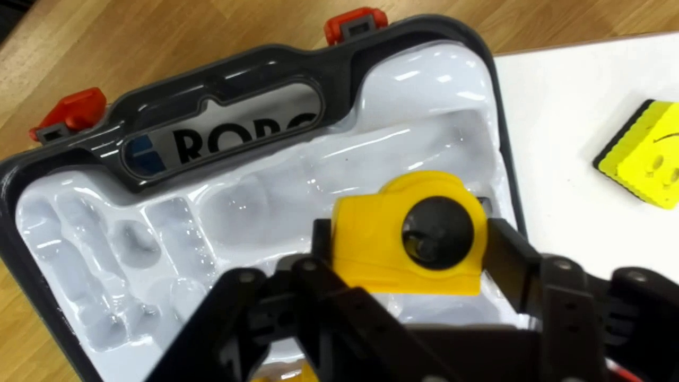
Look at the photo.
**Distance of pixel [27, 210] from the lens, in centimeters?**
21.6cm.

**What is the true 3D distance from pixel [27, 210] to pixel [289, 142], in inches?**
5.9in.

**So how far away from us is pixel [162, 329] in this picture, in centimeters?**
24.6cm.

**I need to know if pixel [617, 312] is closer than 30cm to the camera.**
Yes.

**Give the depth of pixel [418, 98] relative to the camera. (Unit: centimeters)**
19.3cm.

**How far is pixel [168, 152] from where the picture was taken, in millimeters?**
245mm.

